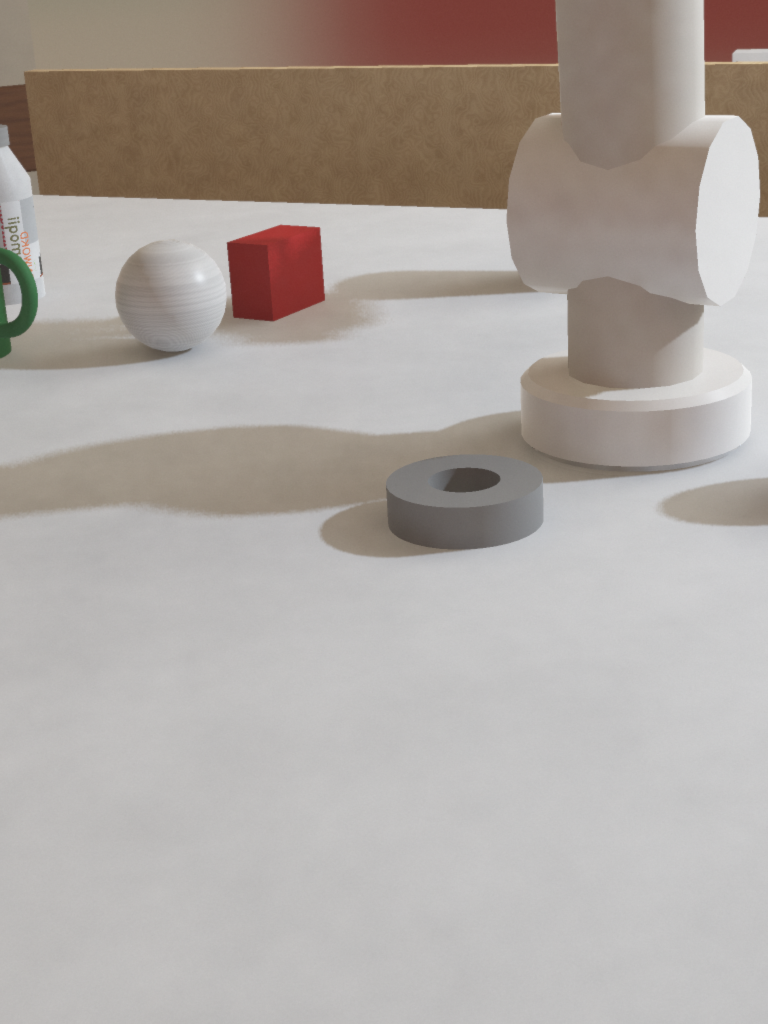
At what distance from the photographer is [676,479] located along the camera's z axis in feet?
2.430

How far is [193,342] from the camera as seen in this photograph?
993mm

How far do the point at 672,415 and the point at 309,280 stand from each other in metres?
0.421

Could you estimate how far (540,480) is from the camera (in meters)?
0.694

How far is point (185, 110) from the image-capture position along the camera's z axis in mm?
1713

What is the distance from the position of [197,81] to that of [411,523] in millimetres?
1134

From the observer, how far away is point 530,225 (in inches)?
29.35

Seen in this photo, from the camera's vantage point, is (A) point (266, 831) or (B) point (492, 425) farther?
(B) point (492, 425)

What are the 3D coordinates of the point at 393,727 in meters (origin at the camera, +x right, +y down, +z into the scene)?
(0.003, 0.072, 0.532)

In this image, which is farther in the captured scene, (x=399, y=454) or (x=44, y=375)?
(x=44, y=375)

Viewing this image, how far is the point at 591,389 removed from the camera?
0.762m

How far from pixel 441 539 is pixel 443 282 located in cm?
51.0

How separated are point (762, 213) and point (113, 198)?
24.82 inches

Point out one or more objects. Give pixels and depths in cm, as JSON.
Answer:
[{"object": "ball", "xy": [170, 295], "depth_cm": 96.8}]

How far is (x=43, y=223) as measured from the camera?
1473mm

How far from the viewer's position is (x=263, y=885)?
0.449 m

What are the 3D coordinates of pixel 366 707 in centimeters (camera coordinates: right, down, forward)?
(-0.6, 6.7, 54.6)
